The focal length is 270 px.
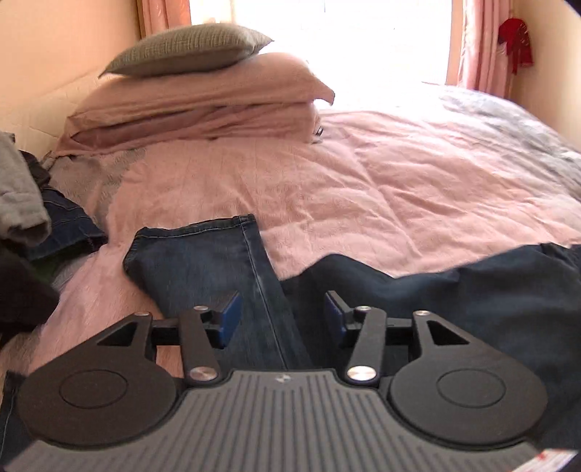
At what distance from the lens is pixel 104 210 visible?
1.230 ft

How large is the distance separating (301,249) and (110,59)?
1497 millimetres

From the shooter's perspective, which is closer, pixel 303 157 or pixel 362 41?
pixel 303 157

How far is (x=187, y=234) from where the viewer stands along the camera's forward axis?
12.90 inches

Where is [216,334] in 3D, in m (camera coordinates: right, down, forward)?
(-0.026, 0.038, 0.089)

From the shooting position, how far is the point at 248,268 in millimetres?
280

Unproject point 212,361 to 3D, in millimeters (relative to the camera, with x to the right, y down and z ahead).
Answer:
(-20, 36, 64)

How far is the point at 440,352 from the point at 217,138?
0.578 meters

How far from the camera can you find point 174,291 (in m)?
0.252

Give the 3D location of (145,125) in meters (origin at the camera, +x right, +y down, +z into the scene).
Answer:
(-0.334, -0.245, 0.537)

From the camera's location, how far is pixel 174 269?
0.275 metres

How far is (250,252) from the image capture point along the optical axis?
30.1 cm

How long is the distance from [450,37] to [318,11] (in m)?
0.980

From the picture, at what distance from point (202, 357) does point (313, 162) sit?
432 millimetres

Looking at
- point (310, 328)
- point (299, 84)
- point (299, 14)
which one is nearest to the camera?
point (310, 328)

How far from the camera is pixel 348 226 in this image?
34.4 centimetres

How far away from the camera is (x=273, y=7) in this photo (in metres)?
1.187

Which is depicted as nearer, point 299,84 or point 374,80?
point 299,84

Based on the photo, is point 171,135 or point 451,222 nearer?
point 451,222

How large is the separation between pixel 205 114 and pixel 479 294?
1.971ft

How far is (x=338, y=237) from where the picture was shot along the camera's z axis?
326 millimetres

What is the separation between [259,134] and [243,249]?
1.095 feet

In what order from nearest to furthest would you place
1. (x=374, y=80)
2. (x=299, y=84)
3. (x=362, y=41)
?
(x=299, y=84)
(x=374, y=80)
(x=362, y=41)
